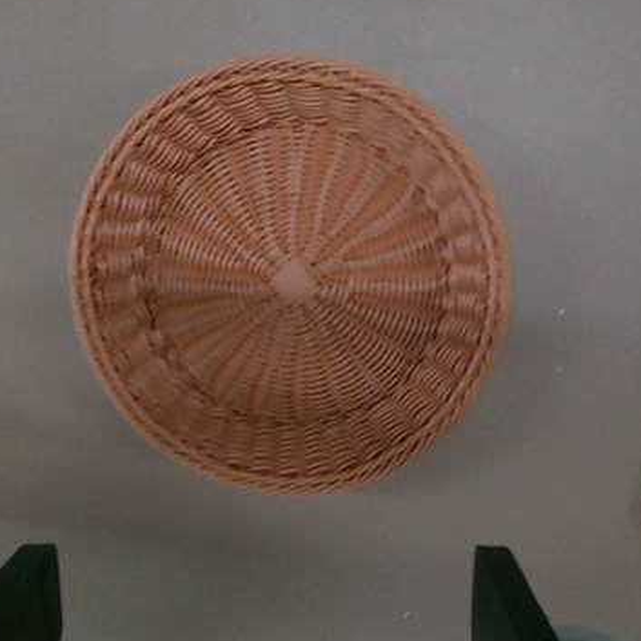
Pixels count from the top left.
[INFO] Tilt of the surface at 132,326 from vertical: 34 degrees
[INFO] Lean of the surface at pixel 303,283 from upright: 89 degrees
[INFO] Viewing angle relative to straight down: 12 degrees
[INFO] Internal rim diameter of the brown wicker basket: 27.3 cm
